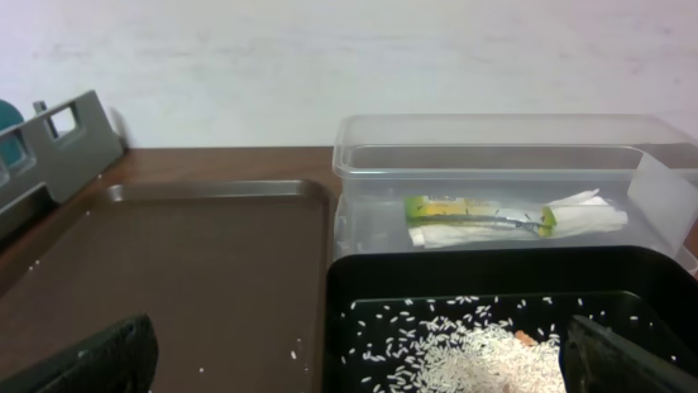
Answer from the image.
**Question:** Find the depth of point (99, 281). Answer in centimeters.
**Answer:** 36.2 cm.

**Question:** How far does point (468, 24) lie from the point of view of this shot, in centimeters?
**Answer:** 52.4 cm.

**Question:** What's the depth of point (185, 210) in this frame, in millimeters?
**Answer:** 464 mm.

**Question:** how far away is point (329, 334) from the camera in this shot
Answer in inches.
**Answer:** 11.1 in.

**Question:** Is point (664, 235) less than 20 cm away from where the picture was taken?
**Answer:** Nope.

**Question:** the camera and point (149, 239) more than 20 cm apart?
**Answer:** Yep.

